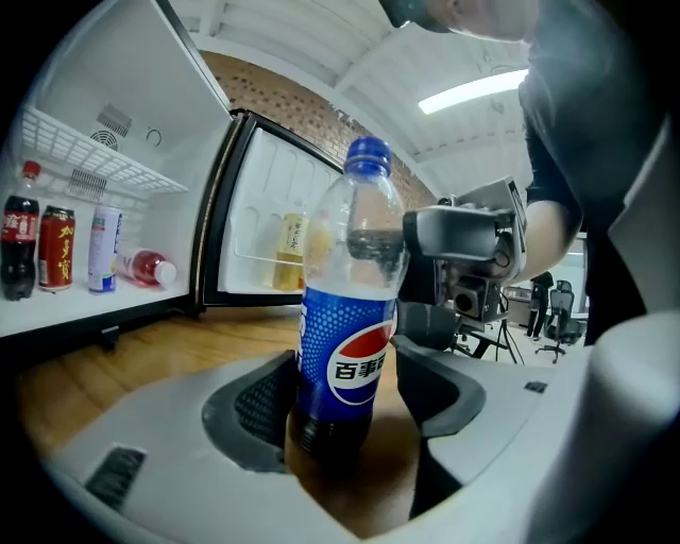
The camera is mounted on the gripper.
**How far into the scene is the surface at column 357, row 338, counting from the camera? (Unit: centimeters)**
7.2 cm or so.

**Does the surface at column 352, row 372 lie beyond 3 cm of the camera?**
yes

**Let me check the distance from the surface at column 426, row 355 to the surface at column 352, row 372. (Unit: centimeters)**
About 4.5 cm.

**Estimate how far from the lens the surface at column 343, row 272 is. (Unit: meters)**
About 0.071 m from the camera.

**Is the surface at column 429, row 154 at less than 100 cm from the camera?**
no

